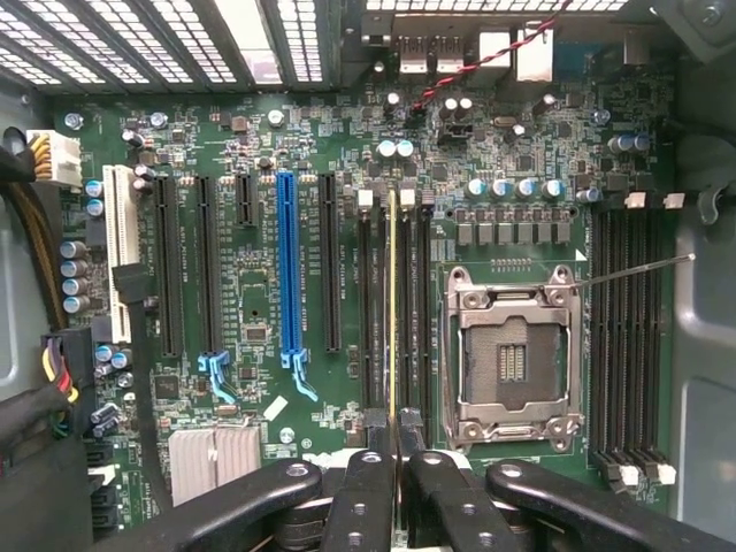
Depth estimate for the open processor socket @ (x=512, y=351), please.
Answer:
~24.2 centimetres.
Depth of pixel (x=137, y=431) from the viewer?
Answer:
~23.8 centimetres.
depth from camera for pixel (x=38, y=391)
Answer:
~17.9 centimetres.
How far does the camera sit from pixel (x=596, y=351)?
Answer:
~24.3 centimetres.
